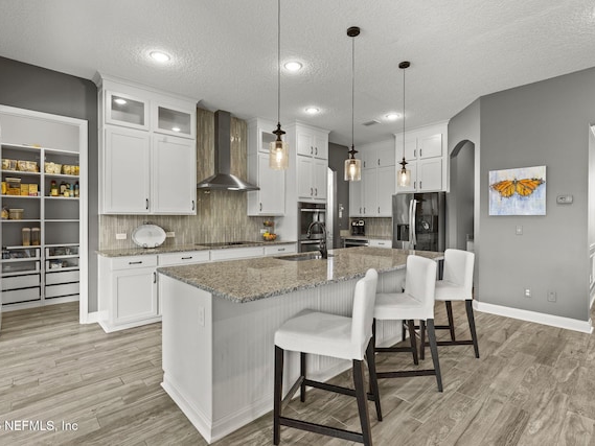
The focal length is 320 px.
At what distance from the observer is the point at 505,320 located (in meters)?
3.88

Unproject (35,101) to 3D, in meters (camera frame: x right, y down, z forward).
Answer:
(-2.77, -1.28, 3.37)

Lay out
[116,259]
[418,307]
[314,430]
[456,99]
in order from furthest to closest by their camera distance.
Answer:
1. [456,99]
2. [116,259]
3. [418,307]
4. [314,430]

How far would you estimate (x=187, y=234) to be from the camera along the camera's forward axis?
4.55 metres

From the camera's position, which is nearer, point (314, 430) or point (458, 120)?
point (314, 430)

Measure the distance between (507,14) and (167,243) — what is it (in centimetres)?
431

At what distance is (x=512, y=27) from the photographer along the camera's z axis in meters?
2.66

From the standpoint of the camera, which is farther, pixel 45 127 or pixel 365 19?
pixel 45 127

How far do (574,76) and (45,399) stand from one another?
5.71 metres

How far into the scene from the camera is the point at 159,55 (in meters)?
3.09

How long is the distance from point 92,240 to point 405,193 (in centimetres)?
466

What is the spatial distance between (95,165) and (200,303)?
2799 mm

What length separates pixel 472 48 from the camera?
298cm

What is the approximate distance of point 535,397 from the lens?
2220 millimetres

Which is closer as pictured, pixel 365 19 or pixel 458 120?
pixel 365 19

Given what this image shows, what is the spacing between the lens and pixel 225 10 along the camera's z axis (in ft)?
8.02

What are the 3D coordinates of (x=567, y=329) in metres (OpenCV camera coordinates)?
(2.99, 1.18, 3.56)

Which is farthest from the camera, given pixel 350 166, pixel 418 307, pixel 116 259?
pixel 116 259

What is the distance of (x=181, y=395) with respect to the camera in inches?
82.9

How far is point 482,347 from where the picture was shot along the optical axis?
308 centimetres

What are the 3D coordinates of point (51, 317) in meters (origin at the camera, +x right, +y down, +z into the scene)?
(-3.07, 1.17, 3.99)

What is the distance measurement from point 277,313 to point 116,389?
53.6 inches

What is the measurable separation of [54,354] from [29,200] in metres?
2.86
